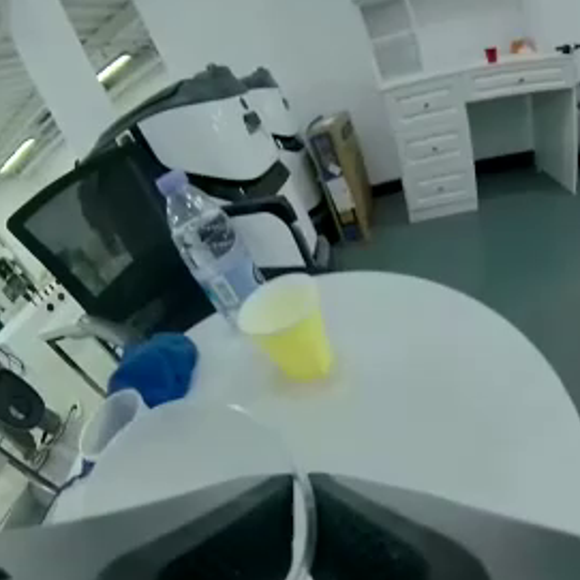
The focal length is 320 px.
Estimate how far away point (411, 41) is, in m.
1.398
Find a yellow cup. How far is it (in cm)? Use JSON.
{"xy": [292, 330], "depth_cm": 24.8}
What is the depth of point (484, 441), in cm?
19.0
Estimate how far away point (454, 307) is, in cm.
28.9
